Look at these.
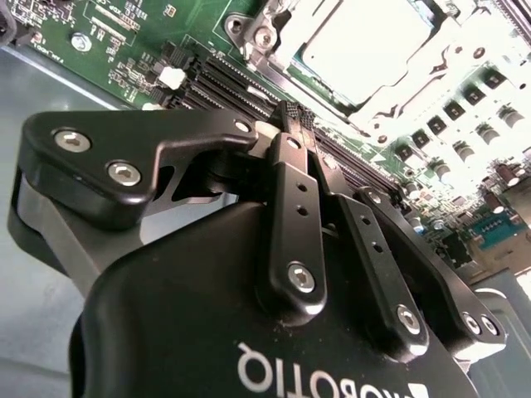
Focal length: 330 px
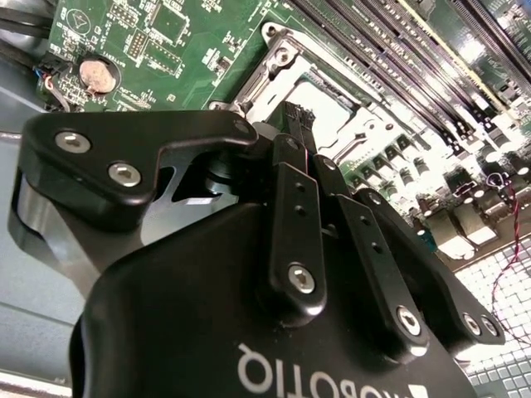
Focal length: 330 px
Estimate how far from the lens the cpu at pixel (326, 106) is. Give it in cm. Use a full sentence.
The cpu at pixel (326, 106) has a depth from the camera of 19.1 centimeters.
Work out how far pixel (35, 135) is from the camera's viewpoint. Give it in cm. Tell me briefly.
The range from the camera to pixel (35, 135) is 7.2 centimeters.
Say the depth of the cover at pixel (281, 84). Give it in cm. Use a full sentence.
The picture puts the cover at pixel (281, 84) at a depth of 18.4 centimeters.
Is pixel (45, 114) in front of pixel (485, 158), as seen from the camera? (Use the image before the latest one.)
yes
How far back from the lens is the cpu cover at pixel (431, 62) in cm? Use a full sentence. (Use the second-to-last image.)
The cpu cover at pixel (431, 62) sits 14.3 centimeters from the camera.
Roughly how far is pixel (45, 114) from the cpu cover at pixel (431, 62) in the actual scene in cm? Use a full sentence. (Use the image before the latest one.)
The segment joining pixel (45, 114) and the cpu cover at pixel (431, 62) has a length of 14.7 centimeters.
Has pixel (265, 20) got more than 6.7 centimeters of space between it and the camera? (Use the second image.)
yes
